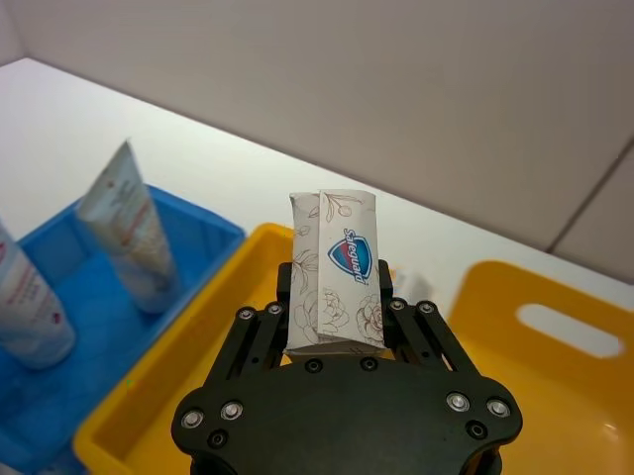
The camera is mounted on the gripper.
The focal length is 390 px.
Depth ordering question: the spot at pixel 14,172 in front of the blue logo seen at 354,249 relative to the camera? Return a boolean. false
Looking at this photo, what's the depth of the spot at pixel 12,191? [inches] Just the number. 19.0
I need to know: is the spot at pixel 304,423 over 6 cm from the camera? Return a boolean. true
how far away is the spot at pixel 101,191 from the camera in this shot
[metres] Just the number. 0.253
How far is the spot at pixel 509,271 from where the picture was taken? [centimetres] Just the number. 29.9
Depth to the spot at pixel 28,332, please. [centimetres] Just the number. 30.2
